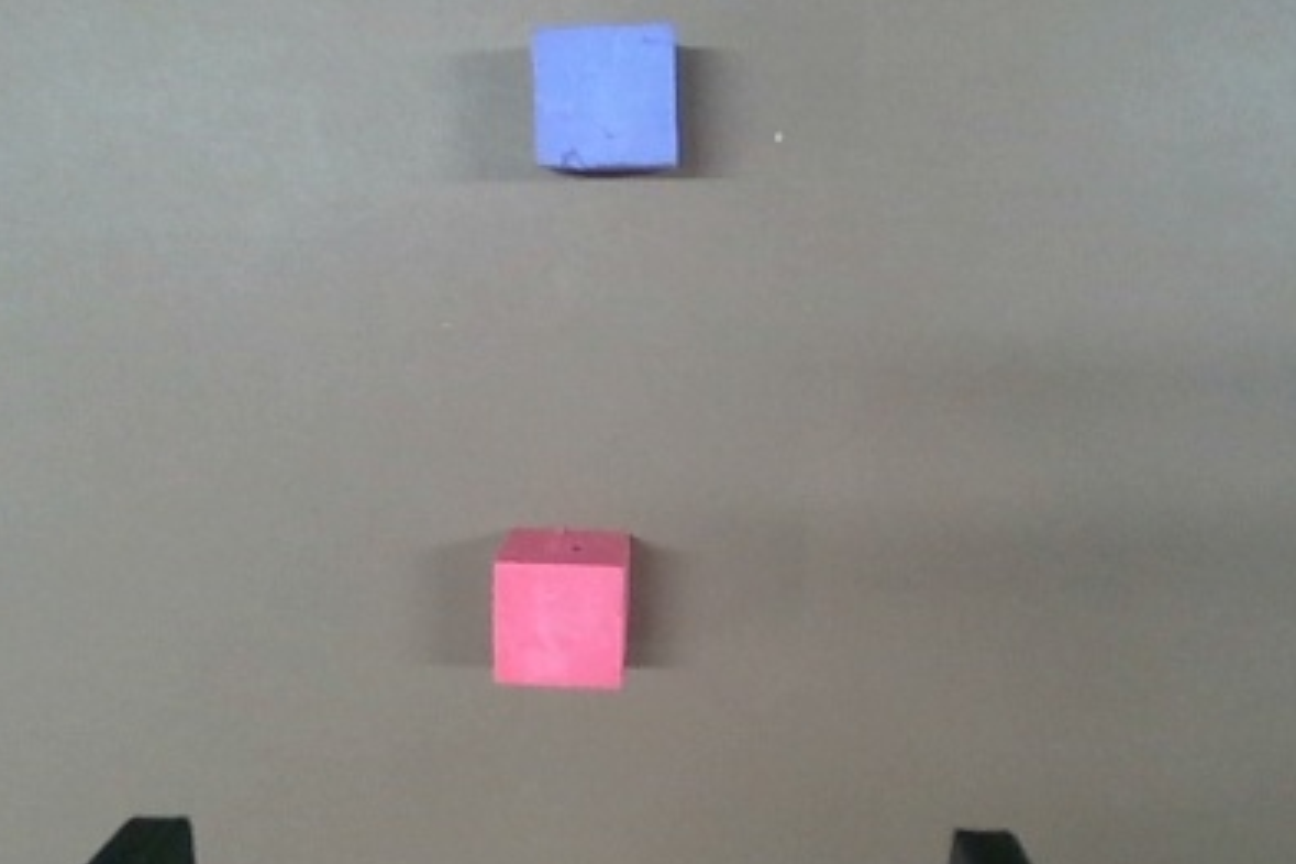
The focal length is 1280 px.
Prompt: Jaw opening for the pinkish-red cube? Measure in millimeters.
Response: 64 millimeters

